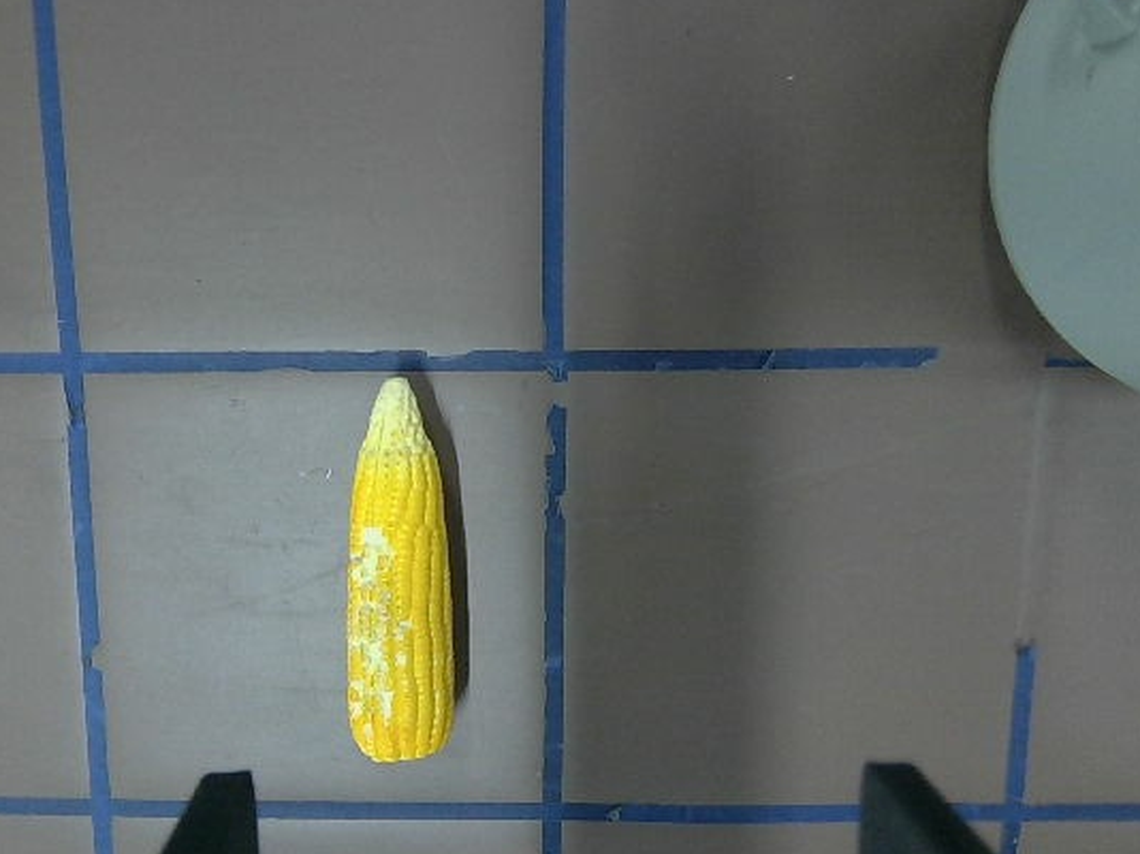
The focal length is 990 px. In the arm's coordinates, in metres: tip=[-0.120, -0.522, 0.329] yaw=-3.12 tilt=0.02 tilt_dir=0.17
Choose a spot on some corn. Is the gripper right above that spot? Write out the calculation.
Corn: at (398, 539)
Spot straight below the gripper: (515, 475)
Gap right in the picture ~ -0.055 m
Gap up in the picture ~ -0.023 m
Picture right, in the arm's axes = (cos(yaw), sin(yaw)) = (cos(-3.12), sin(-3.12)) = (-1.000, -0.022)
Picture up, in the arm's axes = (-sin(yaw), cos(yaw)) = (0.022, -1.000)
Move = gap right * picture right + gap up * picture up = -0.055 * (-1.000, -0.022) + (-0.023) * (0.022, -1.000) = (0.054, 0.024) m
Target = tip + move = (-0.120, -0.522) + (0.054, 0.024) = (-0.066, -0.498) m
Distance to move = sqrt(0.054**2 + 0.024**2) = 0.059 m
Lined up (within 0.02 m)? 0.059 >= 0.02, so no
